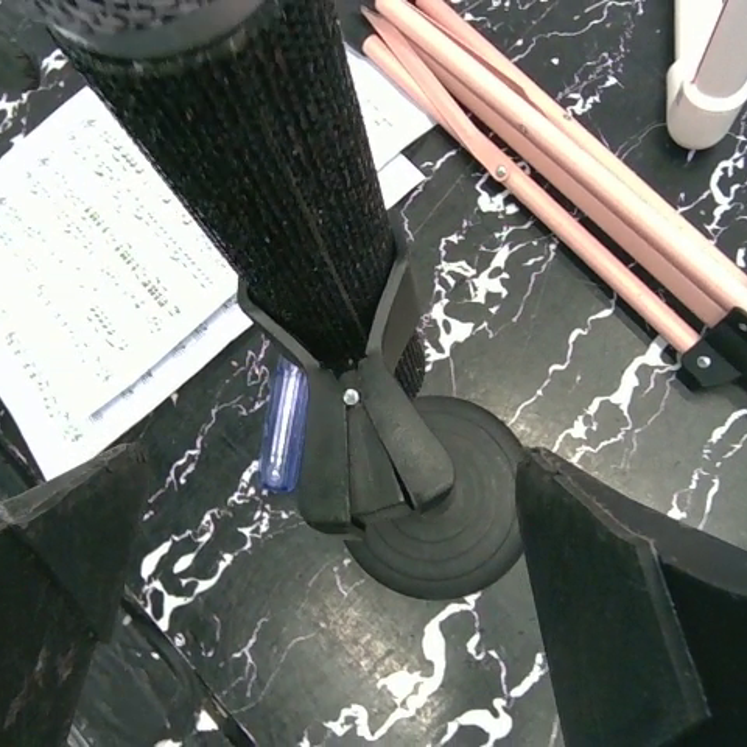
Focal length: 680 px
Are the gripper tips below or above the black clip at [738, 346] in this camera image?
below
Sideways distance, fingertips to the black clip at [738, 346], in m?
right by 0.194 m
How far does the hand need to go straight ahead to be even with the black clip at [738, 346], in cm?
13.9 cm
